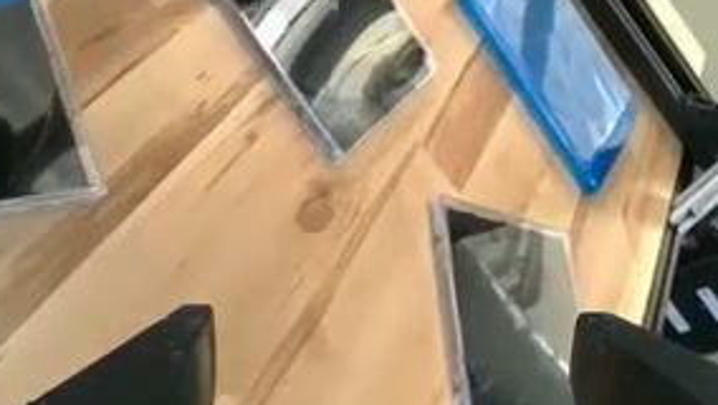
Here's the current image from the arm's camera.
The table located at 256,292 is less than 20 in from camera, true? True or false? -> true
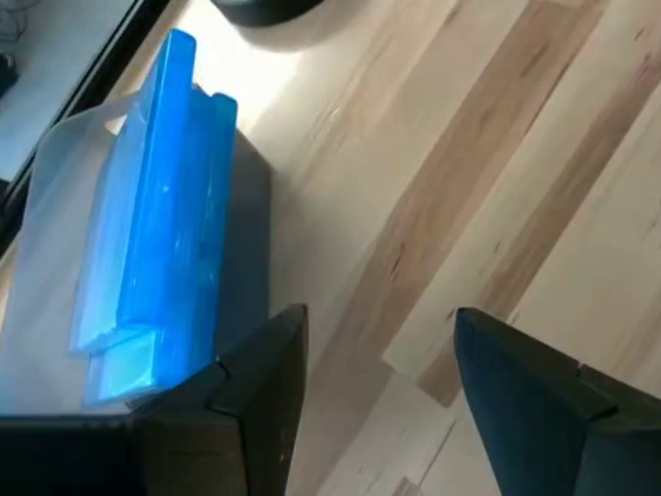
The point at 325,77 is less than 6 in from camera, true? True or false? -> false
